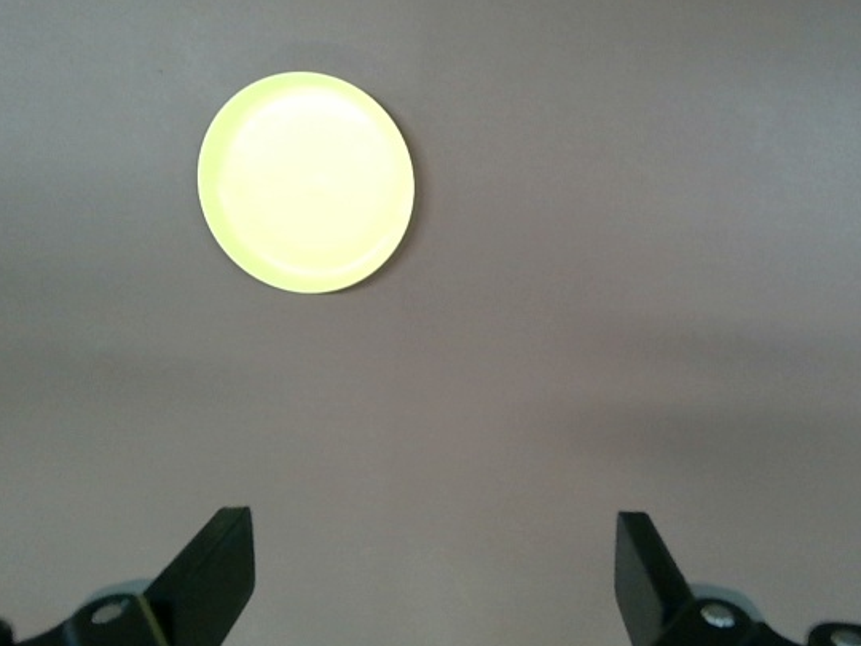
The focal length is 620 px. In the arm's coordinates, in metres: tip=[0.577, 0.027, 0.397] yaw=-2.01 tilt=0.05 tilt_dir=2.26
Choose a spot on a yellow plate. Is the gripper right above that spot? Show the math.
Yellow plate: at (306, 176)
Going straight down, the gripper lands at: (474, 298)
Gap right in the picture ≈ -0.144 m
Gap up in the picture ≈ 0.110 m
Picture right, in the arm's axes = (cos(yaw), sin(yaw)) = (cos(-2.01), sin(-2.01)) = (-0.425, -0.905)
Picture up, in the arm's axes = (-sin(yaw), cos(yaw)) = (0.905, -0.425)
Move = gap right · picture right + gap up · picture up = -0.144 · (-0.425, -0.905) + 0.110 · (0.905, -0.425) = (0.161, 0.084) m
Target = tip + move = (0.577, 0.027) + (0.161, 0.084) = (0.738, 0.111) m
Distance to move = √(0.161² + 0.084²) = 0.182 m
Lined up (within 0.02 m)? 0.182 ≥ 0.02, so no
